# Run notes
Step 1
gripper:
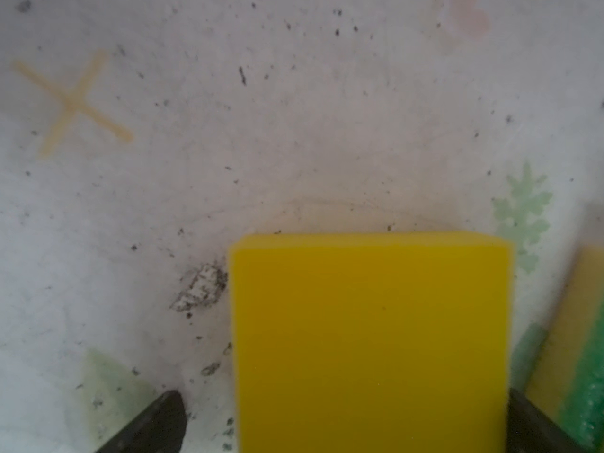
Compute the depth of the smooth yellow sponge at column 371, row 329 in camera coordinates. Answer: 7.6 centimetres
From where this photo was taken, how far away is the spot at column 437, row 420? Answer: 7.7 centimetres
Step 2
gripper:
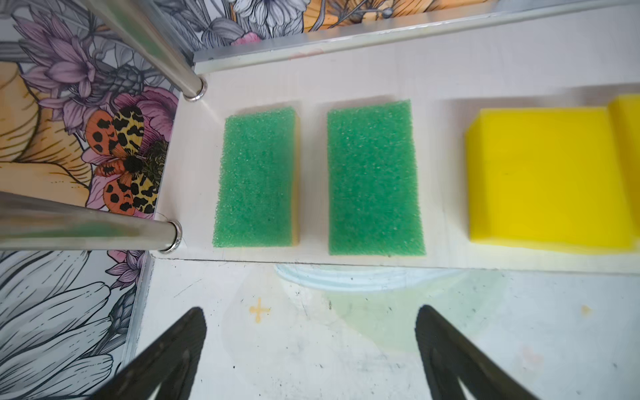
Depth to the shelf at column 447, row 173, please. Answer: 17.9 centimetres
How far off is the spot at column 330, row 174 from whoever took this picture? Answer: 17.8 centimetres
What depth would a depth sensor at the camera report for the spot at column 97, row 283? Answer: 28.8 centimetres
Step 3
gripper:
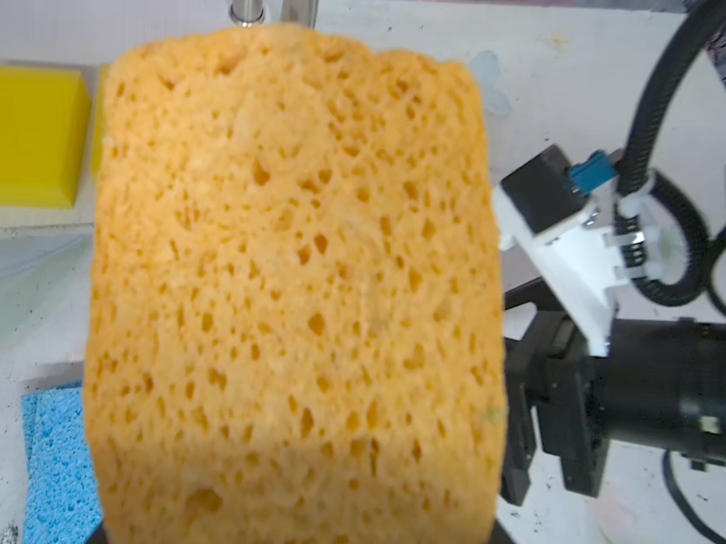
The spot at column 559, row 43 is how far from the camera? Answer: 54.9 centimetres
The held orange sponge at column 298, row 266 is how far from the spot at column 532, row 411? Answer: 19.4 centimetres
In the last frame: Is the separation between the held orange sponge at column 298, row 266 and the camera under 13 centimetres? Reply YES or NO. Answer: YES
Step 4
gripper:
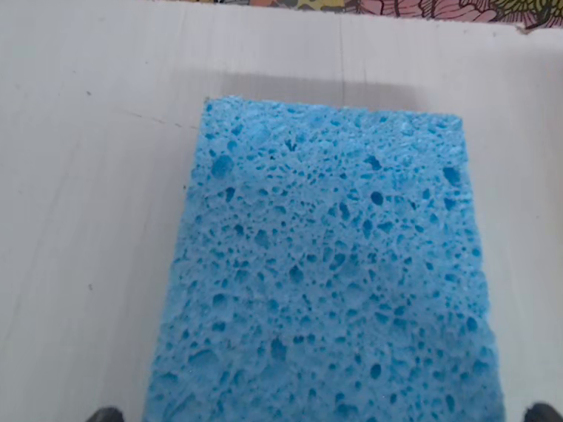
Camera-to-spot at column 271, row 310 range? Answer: 11.5 centimetres
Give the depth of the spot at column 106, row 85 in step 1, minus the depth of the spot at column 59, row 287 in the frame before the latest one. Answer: -22.4 centimetres
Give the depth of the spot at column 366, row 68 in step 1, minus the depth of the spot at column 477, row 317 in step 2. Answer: -10.8 centimetres
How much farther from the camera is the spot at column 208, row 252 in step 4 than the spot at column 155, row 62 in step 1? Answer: 2.4 centimetres
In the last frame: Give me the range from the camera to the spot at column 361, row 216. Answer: 12.5 centimetres
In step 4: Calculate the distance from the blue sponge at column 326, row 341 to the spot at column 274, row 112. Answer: 6.1 centimetres
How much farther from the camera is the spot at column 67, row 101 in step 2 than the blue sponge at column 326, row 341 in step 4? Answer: 14.8 centimetres
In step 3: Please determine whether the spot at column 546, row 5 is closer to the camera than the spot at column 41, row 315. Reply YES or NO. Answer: NO
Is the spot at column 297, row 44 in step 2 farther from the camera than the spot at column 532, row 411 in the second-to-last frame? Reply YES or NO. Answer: YES
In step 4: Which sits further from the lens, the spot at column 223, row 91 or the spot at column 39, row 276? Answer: the spot at column 223, row 91
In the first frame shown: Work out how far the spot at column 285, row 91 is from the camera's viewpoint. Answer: 9.7 centimetres
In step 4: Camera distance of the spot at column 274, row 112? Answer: 14.0 centimetres
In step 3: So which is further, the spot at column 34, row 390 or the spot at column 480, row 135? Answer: the spot at column 34, row 390
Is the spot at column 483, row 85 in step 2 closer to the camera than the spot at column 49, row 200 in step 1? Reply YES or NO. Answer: NO
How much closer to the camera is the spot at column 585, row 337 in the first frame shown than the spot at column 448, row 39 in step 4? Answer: 8.4 centimetres
